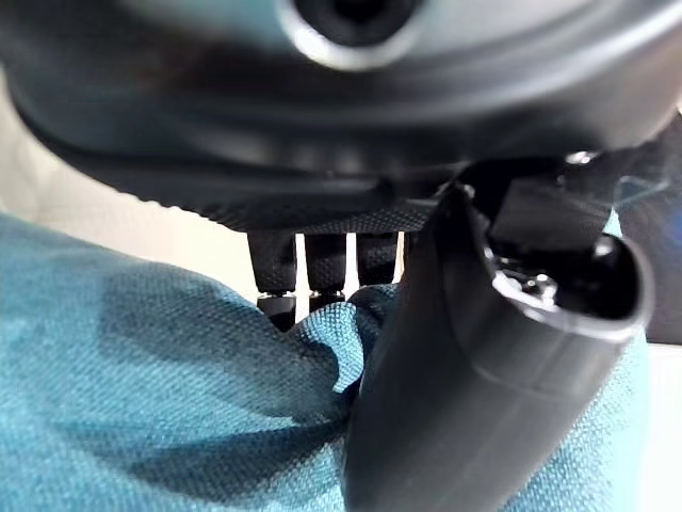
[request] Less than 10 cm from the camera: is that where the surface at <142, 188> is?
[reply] yes
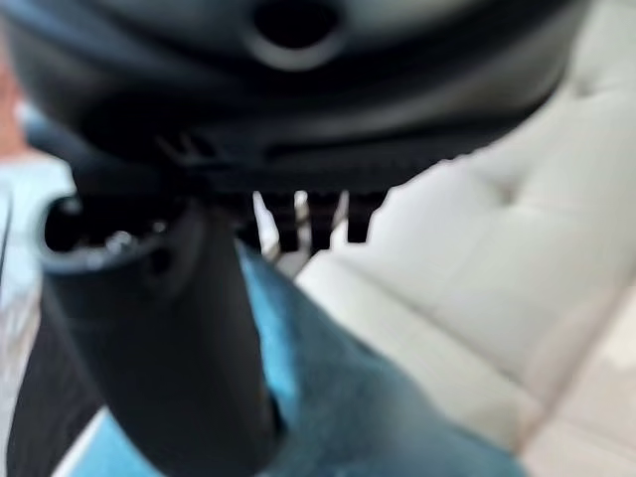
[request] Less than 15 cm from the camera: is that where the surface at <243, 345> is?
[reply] yes
